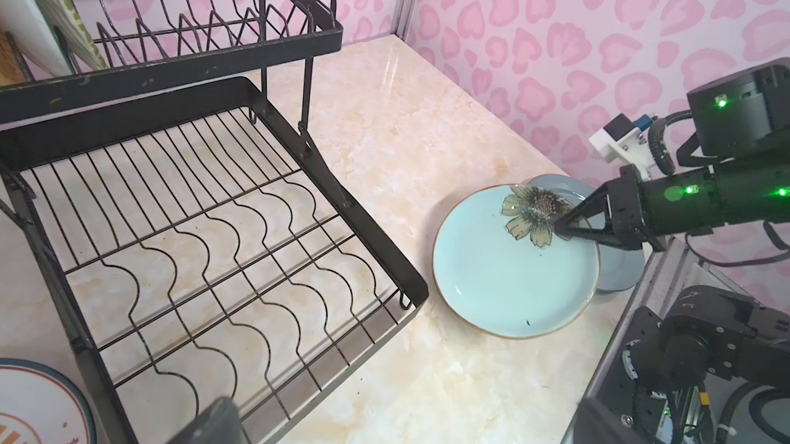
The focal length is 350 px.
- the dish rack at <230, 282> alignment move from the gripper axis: 0.19m left; 0.15m down
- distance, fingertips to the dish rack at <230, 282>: 0.36m
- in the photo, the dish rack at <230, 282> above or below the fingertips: above
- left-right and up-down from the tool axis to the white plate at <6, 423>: 0.33m left; 0.18m down
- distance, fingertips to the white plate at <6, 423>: 0.40m
